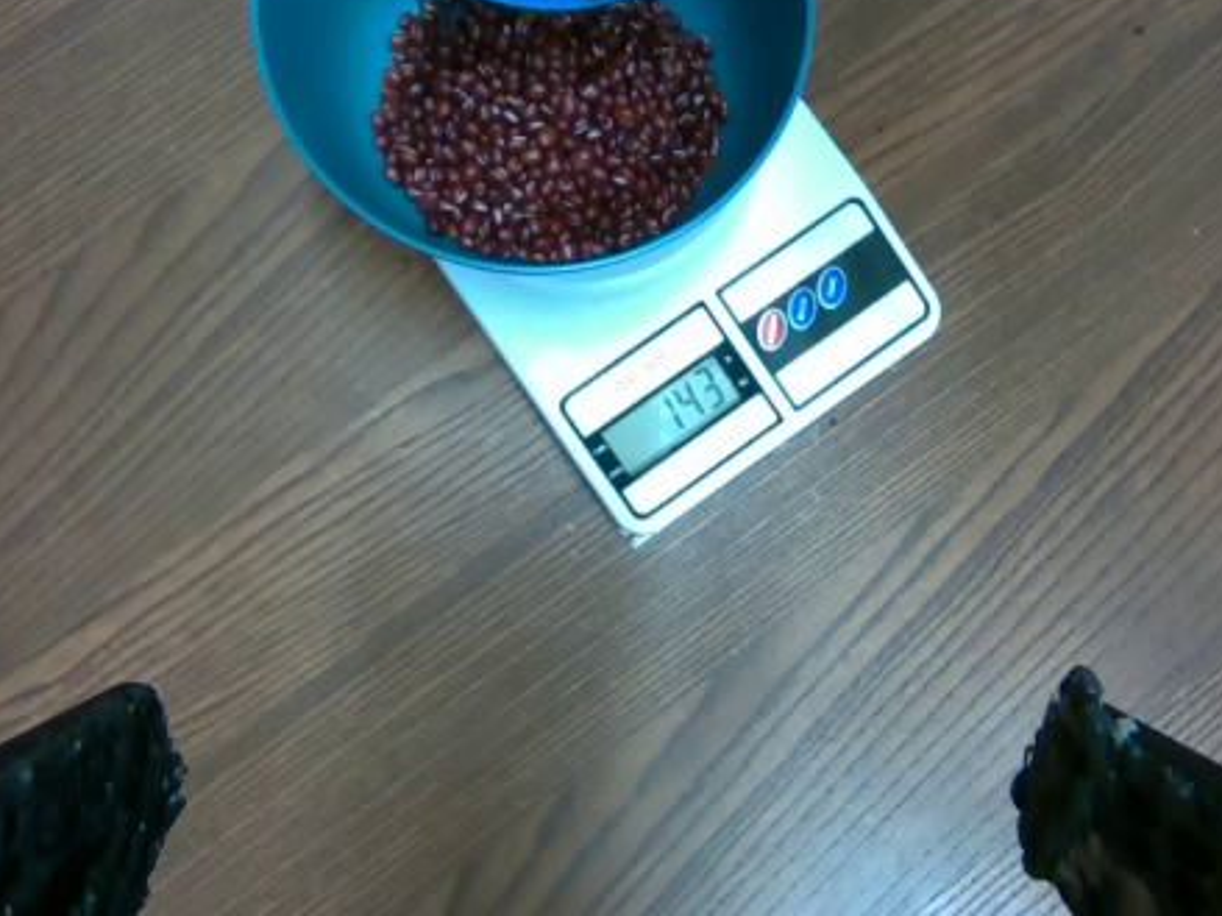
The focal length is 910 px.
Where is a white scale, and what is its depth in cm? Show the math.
Pixel: (686, 354)
Edges: (537, 408), (863, 185)
Span in pixels = sqrt((863 - 537)^2 + (408 - 185)^2) = 395 px
True span ≈ 15.4 cm
Distance from the camera = focal length * true span / span in pixels = 910 * 15.4 / 395 = 35.5 cm
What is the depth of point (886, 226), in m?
0.353
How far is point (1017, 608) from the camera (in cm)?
36.2
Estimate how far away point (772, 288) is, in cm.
34.8
